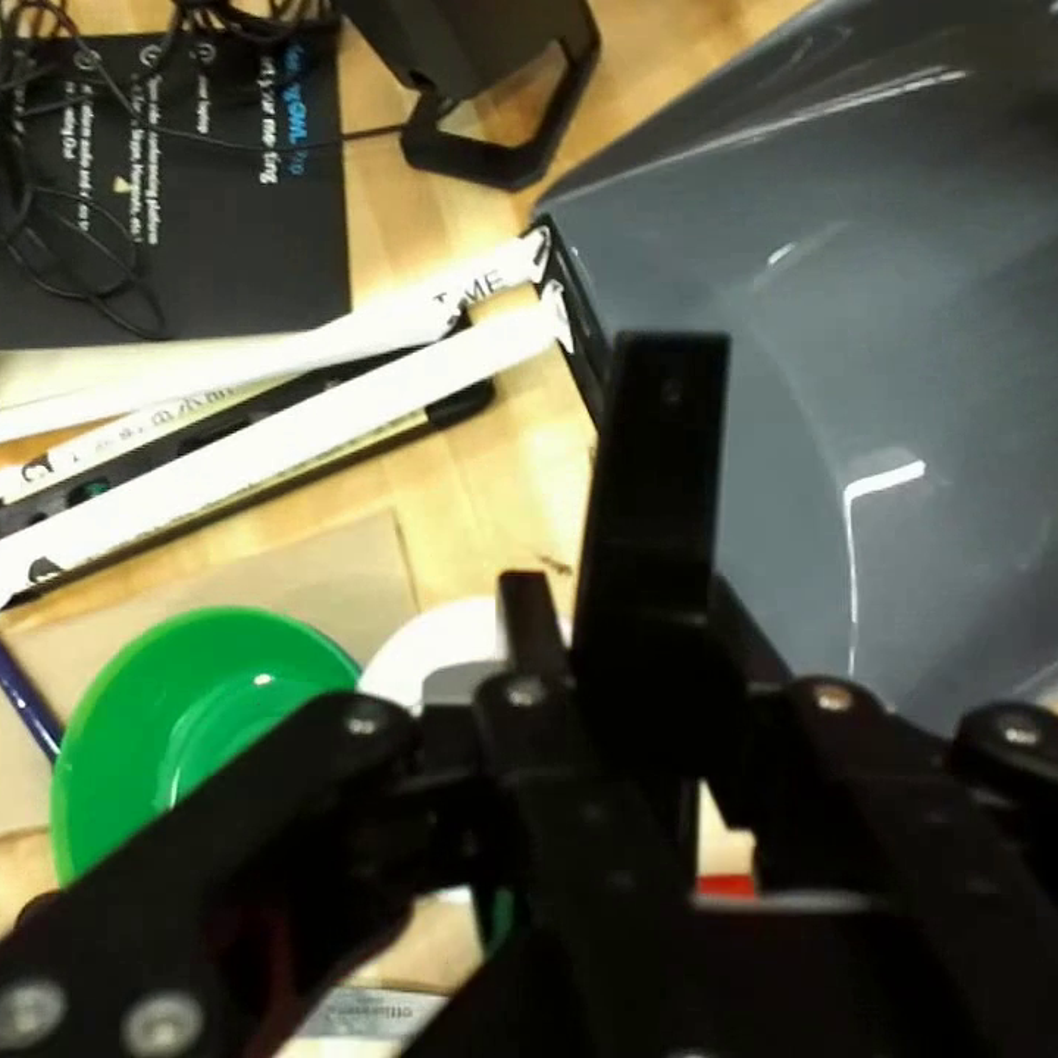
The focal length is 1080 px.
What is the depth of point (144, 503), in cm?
39.9
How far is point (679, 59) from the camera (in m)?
0.409
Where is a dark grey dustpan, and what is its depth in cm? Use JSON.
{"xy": [1002, 222], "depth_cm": 34.7}
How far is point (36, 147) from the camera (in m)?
0.448
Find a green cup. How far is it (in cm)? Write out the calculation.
Pixel: (206, 681)
Endpoints: (51, 796), (301, 623)
Span in the image = √((301 − 51)² + (796 − 623)²) = 304 px
Physical span ≈ 10.1 cm
Distance = focal length × physical span / span in the image = 1080 × 10.1 / 304 = 35.9 cm
